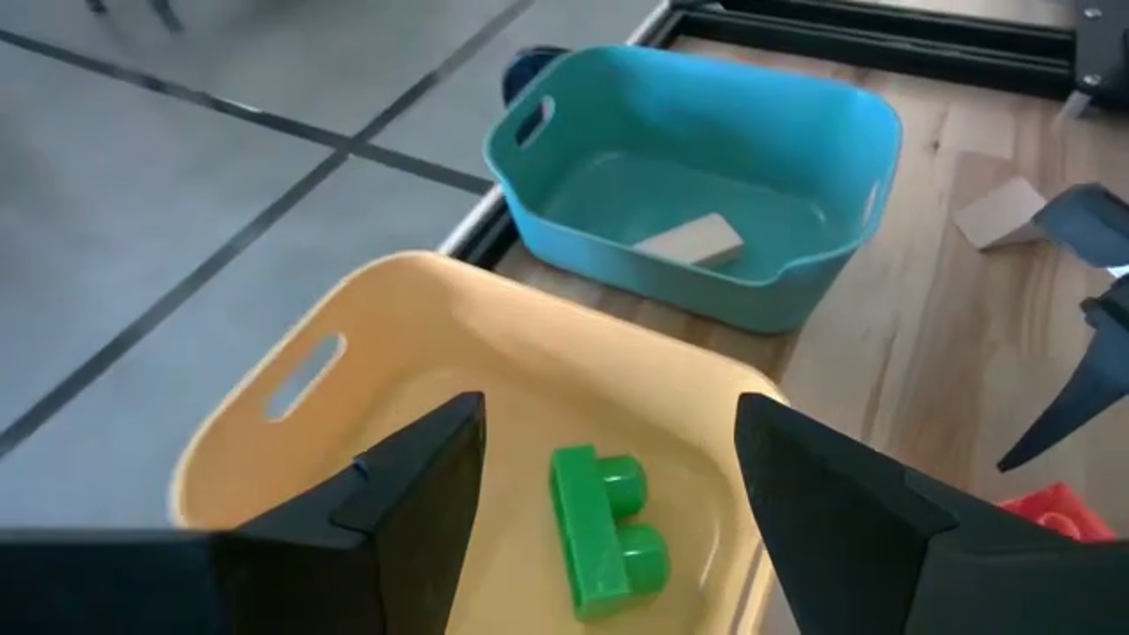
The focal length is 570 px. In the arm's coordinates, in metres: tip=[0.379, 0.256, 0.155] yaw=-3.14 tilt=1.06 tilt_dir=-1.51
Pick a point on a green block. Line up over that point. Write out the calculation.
Green block: at (604, 531)
Where the gripper would land: (634, 624)
Offset right in the image ≈ -0.010 m
Offset up in the image ≈ 0.027 m
Image right, in the arm's axes = (cos(yaw), sin(yaw)) = (cos(-3.14), sin(-3.14)) = (-1.000, -0.002)
Image up, in the arm's axes = (-sin(yaw), cos(yaw)) = (0.002, -1.000)
Move = offset right · image right + offset up · image up = -0.010 · (-1.000, -0.002) + 0.027 · (0.002, -1.000) = (0.010, -0.027) m
Target = tip + move = (0.379, 0.256) + (0.010, -0.027) = (0.389, 0.229) m
Distance to move = √(0.010² + (-0.027)²) = 0.029 m
Lined up already (within 0.02 m)? 0.029 ≥ 0.02, so no
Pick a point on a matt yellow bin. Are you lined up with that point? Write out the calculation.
Matt yellow bin: at (408, 336)
Where the gripper would land: (634, 624)
Offset right in the image ≈ -0.106 m
Offset up in the image ≈ 0.128 m
Image right, in the arm's axes = (cos(yaw), sin(yaw)) = (cos(-3.14), sin(-3.14)) = (-1.000, -0.002)
Image up, in the arm's axes = (-sin(yaw), cos(yaw)) = (0.002, -1.000)
Move = offset right · image right + offset up · image up = -0.106 · (-1.000, -0.002) + 0.128 · (0.002, -1.000) = (0.106, -0.128) m
Target = tip + move = (0.379, 0.256) + (0.106, -0.128) = (0.485, 0.128) m
Distance to move = √(0.106² + (-0.128)²) = 0.166 m
Lined up (within 0.02 m)? 0.166 ≥ 0.02, so no
